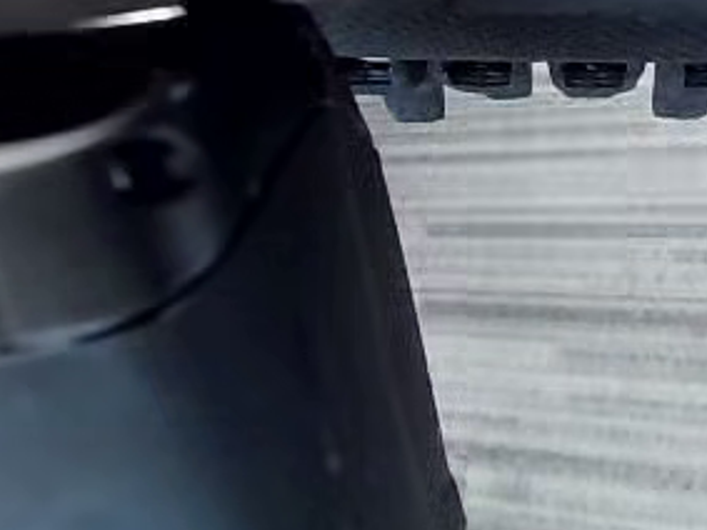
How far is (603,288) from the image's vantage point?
59.4 centimetres

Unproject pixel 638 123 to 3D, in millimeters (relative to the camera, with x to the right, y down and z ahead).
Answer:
(233, -116, 590)

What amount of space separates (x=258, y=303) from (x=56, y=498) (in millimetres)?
20

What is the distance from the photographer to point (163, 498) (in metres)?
0.057

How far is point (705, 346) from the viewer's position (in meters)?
0.547

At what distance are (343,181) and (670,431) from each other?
0.566 metres

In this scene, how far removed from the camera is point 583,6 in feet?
0.227

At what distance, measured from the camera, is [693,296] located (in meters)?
0.556

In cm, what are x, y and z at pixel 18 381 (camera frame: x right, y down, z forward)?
(-2.2, 0.8, 5.6)

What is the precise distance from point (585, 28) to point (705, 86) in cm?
3.5

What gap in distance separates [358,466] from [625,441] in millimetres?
567

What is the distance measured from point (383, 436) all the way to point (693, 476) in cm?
56.0

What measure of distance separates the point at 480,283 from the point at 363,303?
59.8 centimetres

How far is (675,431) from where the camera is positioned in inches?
21.81

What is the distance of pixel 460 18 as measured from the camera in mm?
75

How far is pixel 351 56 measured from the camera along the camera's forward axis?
3.57 inches

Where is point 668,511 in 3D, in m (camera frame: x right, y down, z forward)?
(0.239, 0.190, 0.553)

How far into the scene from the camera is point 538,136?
63.8cm
